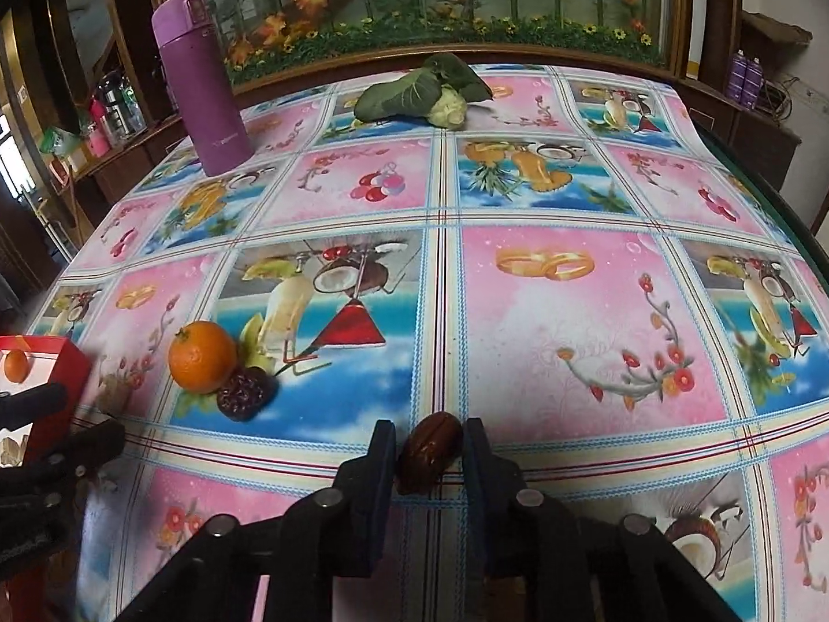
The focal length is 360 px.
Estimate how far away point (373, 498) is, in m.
0.079
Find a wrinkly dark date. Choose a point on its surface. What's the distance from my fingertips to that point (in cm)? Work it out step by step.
Where the fingertips would meet: at (428, 441), depth ≈ 12.9 cm
Wrinkly dark date: at (434, 445), depth ≈ 11.6 cm
Ahead = object depth - fingertip depth = 11.6 - 12.9 = -1.3 cm
Right of the fingertips ≈ 0.2 cm
Down from the fingertips ≈ -0.2 cm
Total distance = √(ahead² + right² + down²) = √((-1.3)² + 0.2² + (-0.2)²) = 1.3 cm
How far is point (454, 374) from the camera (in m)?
0.147
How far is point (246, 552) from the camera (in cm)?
6.2
